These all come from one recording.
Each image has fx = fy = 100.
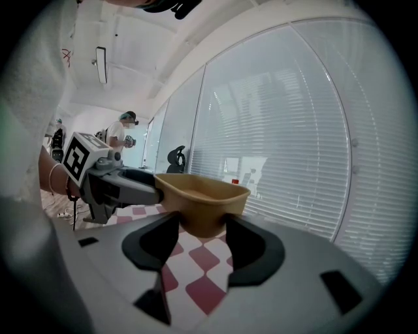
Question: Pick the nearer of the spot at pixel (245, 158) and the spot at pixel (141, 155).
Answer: It looks like the spot at pixel (245, 158) is nearer.

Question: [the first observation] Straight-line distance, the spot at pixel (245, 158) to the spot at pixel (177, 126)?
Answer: Roughly 1.05 m in a straight line.

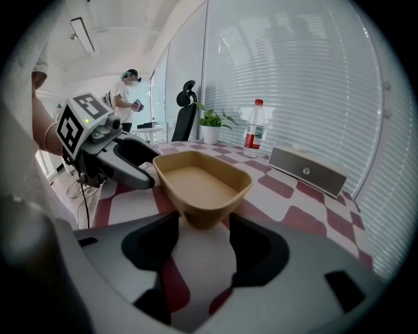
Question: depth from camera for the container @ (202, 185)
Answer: Approximately 0.15 m.

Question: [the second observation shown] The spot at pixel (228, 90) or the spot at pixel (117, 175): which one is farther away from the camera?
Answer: The spot at pixel (228, 90) is the farther one.

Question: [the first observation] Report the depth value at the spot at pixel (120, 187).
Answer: About 0.11 m.

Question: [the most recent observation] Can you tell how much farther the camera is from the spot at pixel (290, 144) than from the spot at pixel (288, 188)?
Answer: The spot at pixel (290, 144) is farther by 0.17 m.

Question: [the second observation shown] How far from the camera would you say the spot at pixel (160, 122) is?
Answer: Roughly 1.99 m from the viewpoint.

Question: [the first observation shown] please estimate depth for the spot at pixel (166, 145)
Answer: About 1.46 m from the camera.

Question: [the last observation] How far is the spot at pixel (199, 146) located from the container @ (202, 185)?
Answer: roughly 0.36 m

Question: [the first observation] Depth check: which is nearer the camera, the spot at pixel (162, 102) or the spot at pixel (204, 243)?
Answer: The spot at pixel (204, 243), by the look of it.

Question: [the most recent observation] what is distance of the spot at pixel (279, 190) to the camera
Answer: 0.18 m from the camera.

